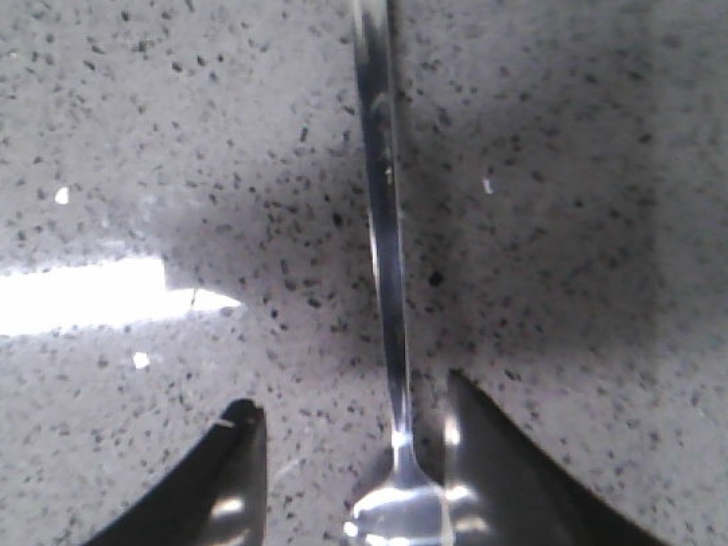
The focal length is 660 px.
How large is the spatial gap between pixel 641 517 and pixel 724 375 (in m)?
0.042

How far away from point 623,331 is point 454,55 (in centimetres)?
7.6

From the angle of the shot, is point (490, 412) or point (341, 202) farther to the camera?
point (341, 202)

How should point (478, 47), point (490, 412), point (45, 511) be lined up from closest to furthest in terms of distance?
point (490, 412) → point (478, 47) → point (45, 511)

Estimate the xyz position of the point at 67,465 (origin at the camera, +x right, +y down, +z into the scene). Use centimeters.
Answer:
(-7.4, 4.8, 16.6)

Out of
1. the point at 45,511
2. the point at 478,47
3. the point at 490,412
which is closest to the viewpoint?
the point at 490,412

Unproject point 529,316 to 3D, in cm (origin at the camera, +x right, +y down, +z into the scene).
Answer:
(3.9, 1.0, 15.9)

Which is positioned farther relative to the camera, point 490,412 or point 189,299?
point 189,299

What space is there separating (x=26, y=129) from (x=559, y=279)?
0.126 metres

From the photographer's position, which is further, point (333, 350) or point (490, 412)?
point (333, 350)

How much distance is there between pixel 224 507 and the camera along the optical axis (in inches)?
3.31

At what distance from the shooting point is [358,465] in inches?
6.62

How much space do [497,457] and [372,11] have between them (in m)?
0.097

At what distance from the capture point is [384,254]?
154mm

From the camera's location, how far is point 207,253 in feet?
0.504

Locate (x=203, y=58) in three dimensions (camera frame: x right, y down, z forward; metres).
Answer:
(-0.035, -0.047, 0.143)

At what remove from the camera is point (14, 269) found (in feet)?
0.503

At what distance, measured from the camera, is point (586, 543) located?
0.071 m

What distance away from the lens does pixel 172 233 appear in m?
0.152

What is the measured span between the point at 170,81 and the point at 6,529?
0.398ft

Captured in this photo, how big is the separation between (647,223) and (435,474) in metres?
0.079

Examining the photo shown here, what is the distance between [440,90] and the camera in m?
0.146

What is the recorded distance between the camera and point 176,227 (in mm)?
152
